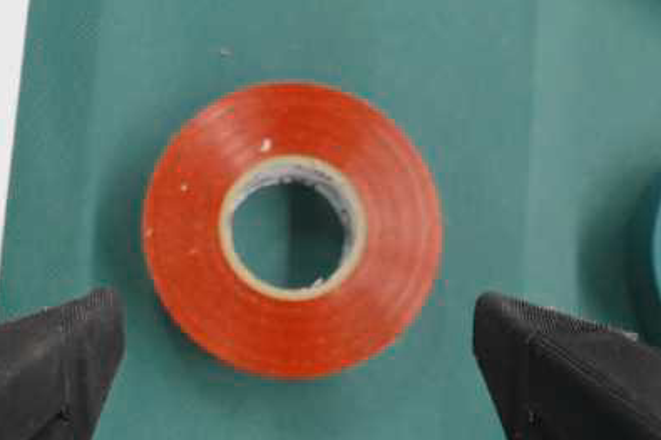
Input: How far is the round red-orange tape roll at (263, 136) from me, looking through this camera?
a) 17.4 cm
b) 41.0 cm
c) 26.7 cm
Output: c) 26.7 cm
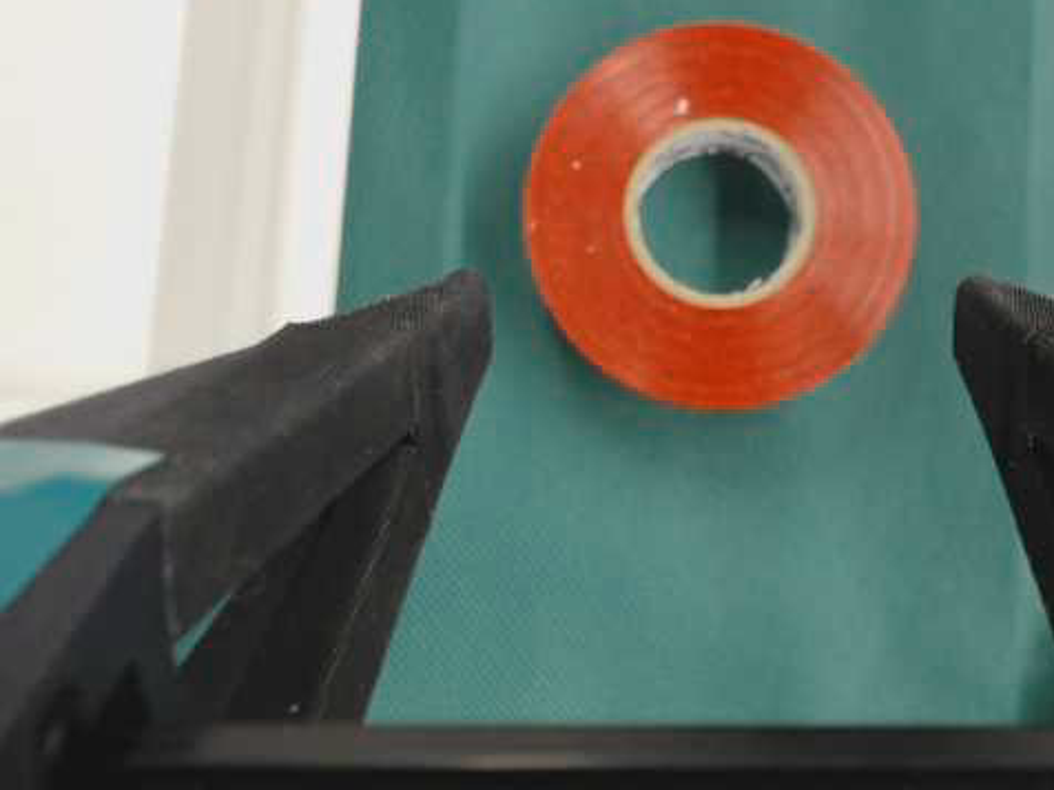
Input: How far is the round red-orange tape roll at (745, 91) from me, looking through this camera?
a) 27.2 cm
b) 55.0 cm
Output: a) 27.2 cm
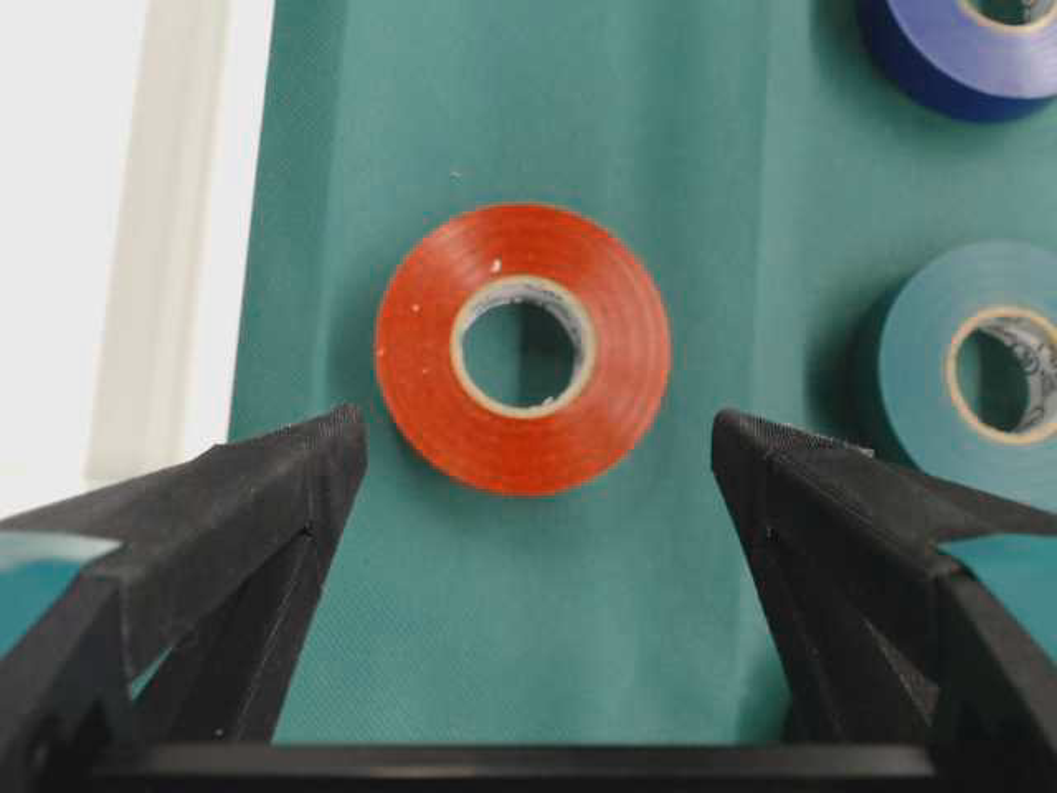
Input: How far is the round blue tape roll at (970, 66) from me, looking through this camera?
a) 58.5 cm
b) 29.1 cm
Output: b) 29.1 cm
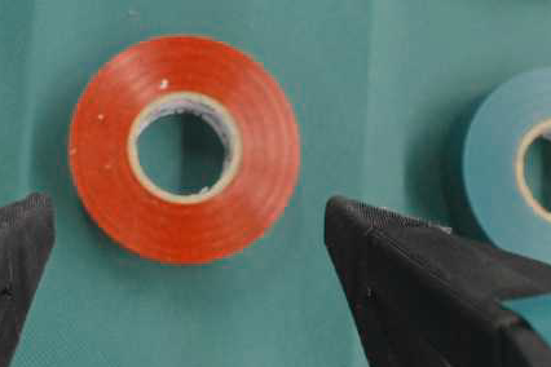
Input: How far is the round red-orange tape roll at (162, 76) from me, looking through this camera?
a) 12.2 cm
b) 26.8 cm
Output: b) 26.8 cm
